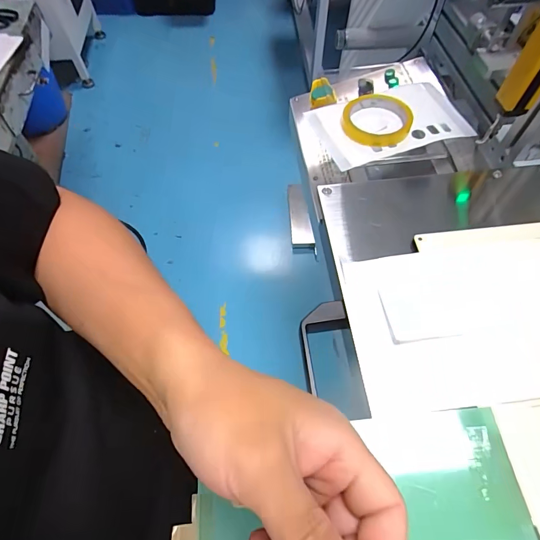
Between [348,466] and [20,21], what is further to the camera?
[20,21]

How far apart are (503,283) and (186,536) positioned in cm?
29.6

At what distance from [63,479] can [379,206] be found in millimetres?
678

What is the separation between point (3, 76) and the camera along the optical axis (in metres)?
0.863

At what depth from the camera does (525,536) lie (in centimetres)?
20.4

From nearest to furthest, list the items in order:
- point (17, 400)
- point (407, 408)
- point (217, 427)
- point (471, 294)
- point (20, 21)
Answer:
point (217, 427), point (17, 400), point (407, 408), point (471, 294), point (20, 21)

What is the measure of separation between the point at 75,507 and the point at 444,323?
28.8 centimetres

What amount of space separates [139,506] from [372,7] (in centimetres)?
190.3

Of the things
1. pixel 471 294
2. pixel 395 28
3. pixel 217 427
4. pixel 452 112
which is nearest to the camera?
pixel 217 427

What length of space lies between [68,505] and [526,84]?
0.565 metres

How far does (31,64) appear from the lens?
0.984 meters

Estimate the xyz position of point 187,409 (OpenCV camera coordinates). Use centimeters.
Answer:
(-3.6, 6.1, 15.8)

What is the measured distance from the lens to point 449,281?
289 millimetres

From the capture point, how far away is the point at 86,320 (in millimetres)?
246

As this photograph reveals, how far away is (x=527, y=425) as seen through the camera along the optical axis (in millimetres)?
235

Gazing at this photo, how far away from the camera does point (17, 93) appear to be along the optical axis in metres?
0.905

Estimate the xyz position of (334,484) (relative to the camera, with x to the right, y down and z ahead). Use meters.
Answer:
(0.029, 0.094, 0.158)

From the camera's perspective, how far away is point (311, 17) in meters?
2.171

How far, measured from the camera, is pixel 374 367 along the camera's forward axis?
0.886ft

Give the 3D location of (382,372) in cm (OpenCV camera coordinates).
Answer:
(8.4, 7.6, 26.7)

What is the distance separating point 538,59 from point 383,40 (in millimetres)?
1502

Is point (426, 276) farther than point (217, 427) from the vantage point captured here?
Yes

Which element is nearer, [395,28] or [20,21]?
[20,21]
